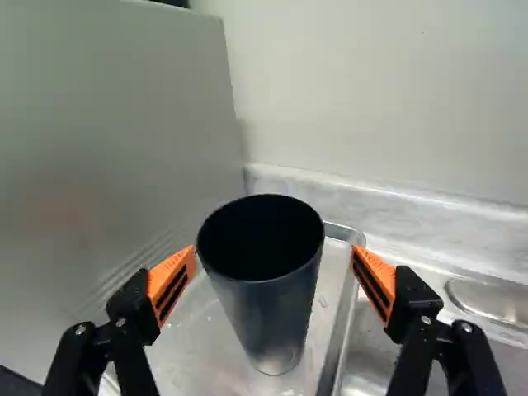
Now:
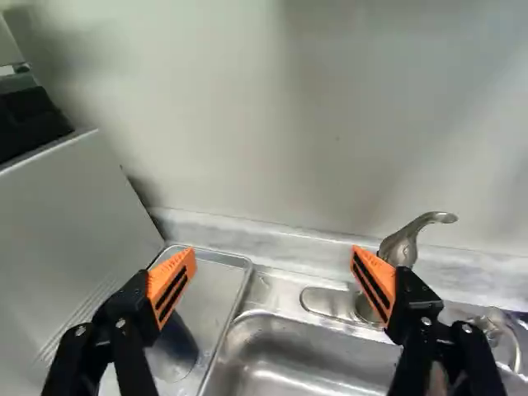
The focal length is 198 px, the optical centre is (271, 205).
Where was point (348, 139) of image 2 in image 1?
out of view
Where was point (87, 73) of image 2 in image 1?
out of view
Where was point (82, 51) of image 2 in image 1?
out of view
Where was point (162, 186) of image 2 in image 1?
[257, 129]
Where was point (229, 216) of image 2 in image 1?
[334, 173]
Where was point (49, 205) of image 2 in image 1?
[158, 78]
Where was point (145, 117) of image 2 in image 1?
[268, 24]
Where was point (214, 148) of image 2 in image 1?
[351, 62]
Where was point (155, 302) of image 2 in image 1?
on the gripper
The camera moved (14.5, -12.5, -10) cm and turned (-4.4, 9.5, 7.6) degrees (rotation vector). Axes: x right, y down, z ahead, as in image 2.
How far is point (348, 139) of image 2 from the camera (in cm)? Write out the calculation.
Same point in image 1: out of view, so can't triangulate
Estimated depth ≈ 30.0 cm
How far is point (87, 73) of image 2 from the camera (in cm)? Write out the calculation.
Same point in image 1: out of view, so can't triangulate
Estimated depth ≈ 33.6 cm
